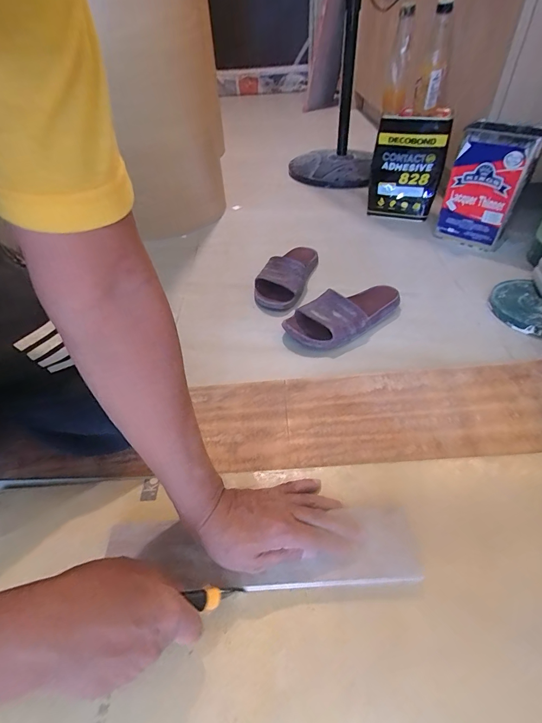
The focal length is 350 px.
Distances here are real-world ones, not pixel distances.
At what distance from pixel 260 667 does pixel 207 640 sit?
5.2cm

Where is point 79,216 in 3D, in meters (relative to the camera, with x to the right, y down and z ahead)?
(-0.112, -0.085, 0.206)

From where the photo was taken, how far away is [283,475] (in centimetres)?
43.6

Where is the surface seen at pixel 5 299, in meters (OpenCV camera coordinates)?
(-0.286, -0.067, 0.379)

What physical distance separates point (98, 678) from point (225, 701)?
12.0 cm

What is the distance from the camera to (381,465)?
1.446 feet

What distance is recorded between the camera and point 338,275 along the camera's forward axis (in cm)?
100.6

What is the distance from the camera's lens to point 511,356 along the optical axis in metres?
0.61

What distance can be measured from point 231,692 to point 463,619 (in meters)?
0.22

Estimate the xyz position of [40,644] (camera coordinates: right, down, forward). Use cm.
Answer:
(-13.7, 16.8, 20.9)

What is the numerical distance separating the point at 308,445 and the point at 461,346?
14.25 inches

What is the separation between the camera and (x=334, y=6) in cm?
177.3

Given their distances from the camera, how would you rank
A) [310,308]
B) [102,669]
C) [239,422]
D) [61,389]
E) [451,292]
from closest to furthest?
[102,669] < [61,389] < [239,422] < [310,308] < [451,292]

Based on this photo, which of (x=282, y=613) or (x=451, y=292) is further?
(x=451, y=292)

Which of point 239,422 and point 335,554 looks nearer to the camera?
point 335,554

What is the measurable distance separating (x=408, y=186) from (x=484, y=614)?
0.93 m

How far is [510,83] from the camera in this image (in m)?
0.76

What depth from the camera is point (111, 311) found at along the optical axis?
0.25 metres

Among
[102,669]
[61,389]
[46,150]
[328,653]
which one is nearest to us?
[46,150]

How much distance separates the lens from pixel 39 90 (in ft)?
0.57

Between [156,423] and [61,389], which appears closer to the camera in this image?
[156,423]

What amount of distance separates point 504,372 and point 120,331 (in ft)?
1.80

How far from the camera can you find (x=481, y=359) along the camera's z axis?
23.31 inches
